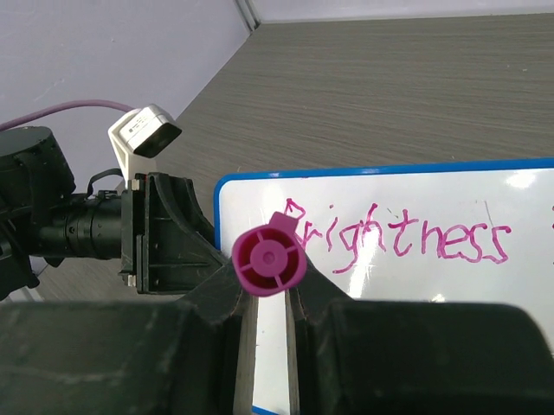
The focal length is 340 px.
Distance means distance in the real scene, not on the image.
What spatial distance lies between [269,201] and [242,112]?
0.38m

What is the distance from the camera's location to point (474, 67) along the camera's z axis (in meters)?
0.45

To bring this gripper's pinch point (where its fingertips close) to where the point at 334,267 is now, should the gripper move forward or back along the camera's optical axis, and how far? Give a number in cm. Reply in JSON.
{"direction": "forward", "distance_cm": 9.9}

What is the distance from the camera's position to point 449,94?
43.6 centimetres

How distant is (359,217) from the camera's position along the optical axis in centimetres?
23.9

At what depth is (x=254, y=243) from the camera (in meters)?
0.08

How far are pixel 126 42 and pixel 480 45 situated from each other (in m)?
0.58

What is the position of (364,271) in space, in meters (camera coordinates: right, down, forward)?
(0.061, 0.045, 0.240)

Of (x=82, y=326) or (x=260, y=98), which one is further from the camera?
(x=260, y=98)

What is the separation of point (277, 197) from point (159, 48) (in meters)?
0.56

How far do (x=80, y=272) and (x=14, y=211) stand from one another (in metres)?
0.32

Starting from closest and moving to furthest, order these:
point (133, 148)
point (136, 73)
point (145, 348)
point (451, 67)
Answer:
point (145, 348) < point (133, 148) < point (451, 67) < point (136, 73)

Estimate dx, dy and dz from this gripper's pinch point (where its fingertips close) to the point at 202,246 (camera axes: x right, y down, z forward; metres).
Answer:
(-0.056, 0.013, 0.114)

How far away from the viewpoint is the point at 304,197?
0.25 m

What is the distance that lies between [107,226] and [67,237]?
37mm

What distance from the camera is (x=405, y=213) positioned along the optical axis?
227mm

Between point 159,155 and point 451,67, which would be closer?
point 451,67

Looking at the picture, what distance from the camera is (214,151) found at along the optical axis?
568 mm

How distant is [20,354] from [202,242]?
0.768 ft

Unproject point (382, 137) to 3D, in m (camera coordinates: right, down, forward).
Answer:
(0.135, -0.090, 0.441)

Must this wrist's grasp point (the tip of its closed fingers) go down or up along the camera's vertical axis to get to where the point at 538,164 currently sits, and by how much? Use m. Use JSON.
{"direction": "up", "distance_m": 0.043}

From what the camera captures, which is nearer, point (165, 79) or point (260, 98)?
point (260, 98)

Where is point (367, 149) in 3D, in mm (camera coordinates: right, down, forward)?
(116, -75, 439)

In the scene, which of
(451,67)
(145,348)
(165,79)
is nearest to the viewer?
(145,348)

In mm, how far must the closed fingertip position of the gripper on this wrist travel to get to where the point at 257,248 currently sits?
68

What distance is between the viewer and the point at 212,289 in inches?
3.50

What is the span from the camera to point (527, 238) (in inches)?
7.93
